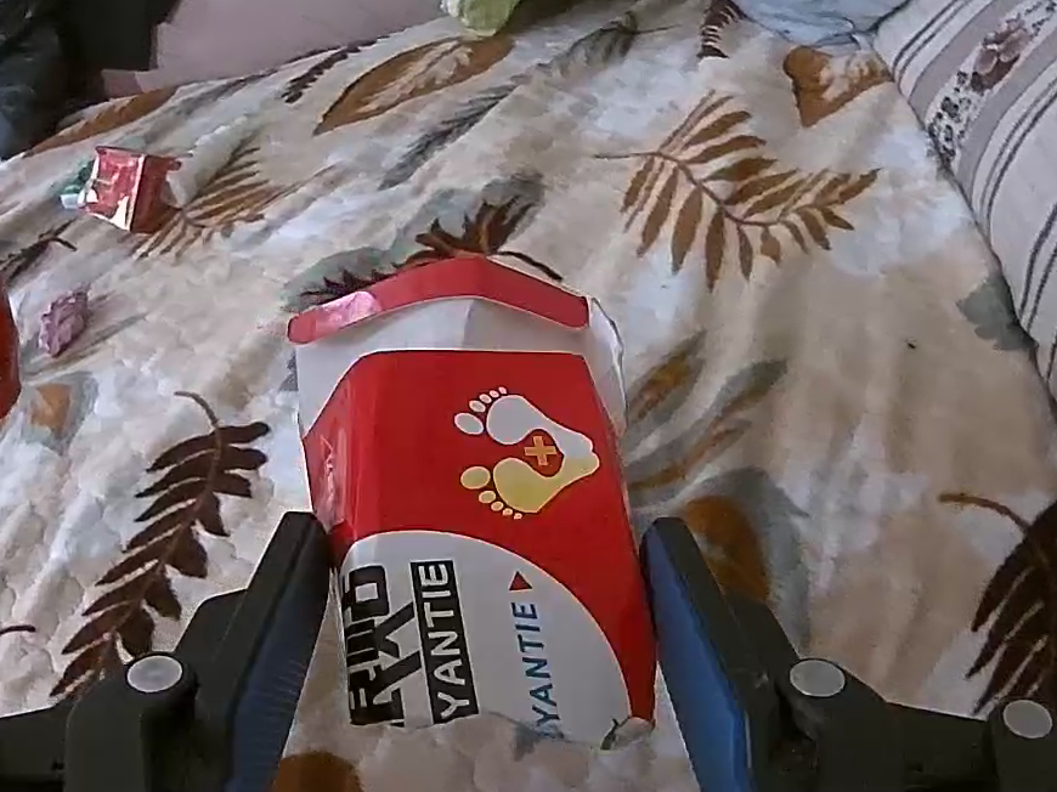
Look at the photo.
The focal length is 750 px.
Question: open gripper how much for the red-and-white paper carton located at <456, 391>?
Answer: About 4.9 centimeters.

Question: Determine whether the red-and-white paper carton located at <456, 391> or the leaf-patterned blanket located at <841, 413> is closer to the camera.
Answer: The red-and-white paper carton.

